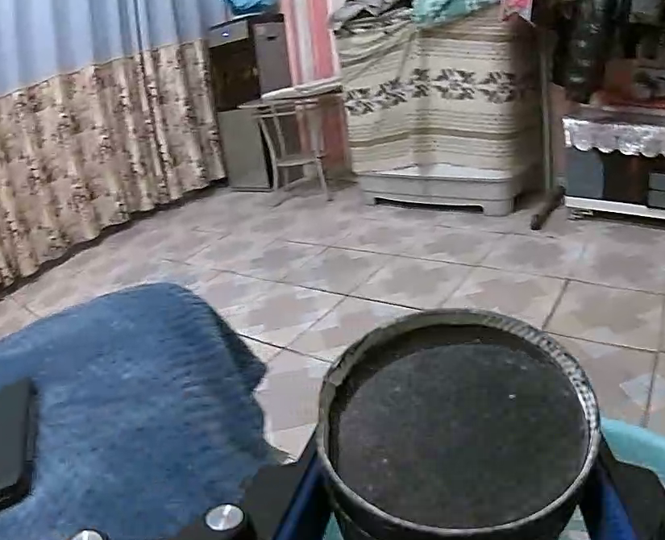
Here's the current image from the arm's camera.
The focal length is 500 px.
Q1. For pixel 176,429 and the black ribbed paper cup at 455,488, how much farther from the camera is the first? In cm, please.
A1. 25.3 cm

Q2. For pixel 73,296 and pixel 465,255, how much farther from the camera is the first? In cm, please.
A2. 35.4 cm

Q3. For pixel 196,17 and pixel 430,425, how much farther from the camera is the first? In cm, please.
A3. 265.0 cm

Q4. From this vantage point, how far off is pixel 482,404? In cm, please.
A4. 9.3 cm

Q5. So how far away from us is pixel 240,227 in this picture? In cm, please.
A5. 234.9 cm

